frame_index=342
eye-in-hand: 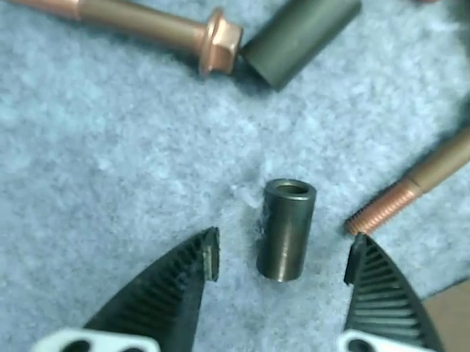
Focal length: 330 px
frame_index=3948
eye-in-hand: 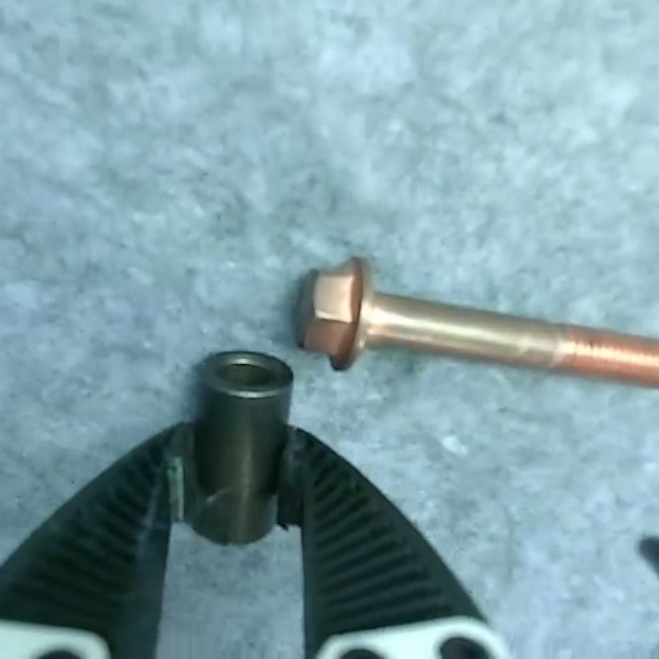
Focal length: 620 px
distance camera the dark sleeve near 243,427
It's roughly 11 centimetres from the lens.

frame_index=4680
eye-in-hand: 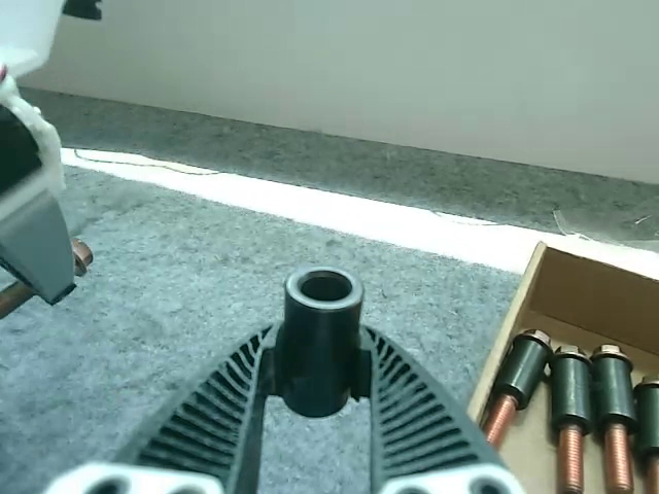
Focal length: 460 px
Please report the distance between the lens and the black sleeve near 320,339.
I'd say 11 centimetres.

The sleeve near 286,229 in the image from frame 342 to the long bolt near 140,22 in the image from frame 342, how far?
About 8 centimetres apart.

